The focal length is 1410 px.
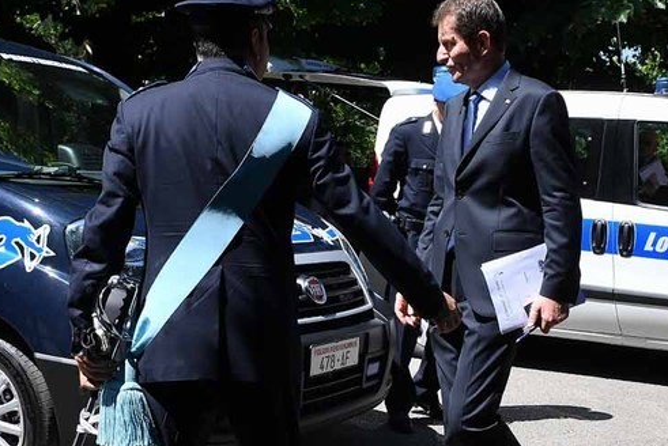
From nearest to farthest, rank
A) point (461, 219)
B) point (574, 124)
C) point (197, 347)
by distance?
point (197, 347) → point (461, 219) → point (574, 124)

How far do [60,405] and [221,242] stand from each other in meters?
1.92

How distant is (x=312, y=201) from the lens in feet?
11.8

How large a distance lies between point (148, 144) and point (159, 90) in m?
0.14

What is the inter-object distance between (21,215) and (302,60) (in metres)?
7.49

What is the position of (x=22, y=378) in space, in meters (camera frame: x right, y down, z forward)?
(-1.14, 0.57, 5.18)

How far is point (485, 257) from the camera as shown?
4.42 meters

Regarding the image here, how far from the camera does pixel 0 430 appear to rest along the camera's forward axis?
5288 millimetres

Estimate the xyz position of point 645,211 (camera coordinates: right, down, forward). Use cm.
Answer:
(187, -7, 840)

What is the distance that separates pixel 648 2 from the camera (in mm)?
12070

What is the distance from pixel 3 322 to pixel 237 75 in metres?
2.15

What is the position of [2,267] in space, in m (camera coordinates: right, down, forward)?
(-1.22, 0.17, 5.25)

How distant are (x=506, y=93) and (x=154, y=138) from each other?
53.7 inches

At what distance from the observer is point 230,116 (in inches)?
137

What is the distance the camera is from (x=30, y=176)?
5668 mm

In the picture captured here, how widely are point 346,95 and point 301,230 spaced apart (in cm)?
660

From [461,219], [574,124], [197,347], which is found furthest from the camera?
[574,124]

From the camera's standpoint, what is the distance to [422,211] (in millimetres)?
7333

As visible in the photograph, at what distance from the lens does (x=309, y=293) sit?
220 inches

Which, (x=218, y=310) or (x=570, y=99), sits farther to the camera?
(x=570, y=99)

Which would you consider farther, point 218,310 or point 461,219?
point 461,219

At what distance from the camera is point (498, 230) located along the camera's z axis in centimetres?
441
